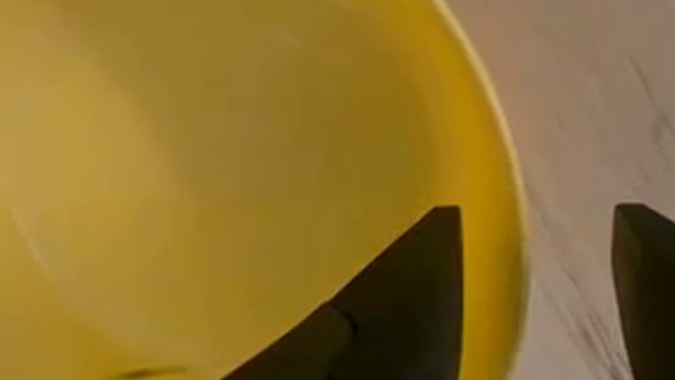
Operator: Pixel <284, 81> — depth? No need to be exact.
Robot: About 14 centimeters.
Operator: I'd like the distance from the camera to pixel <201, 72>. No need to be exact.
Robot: About 15 centimeters.
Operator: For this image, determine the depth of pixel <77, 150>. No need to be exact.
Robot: About 16 centimeters.
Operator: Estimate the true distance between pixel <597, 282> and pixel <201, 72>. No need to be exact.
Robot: About 9 centimeters.
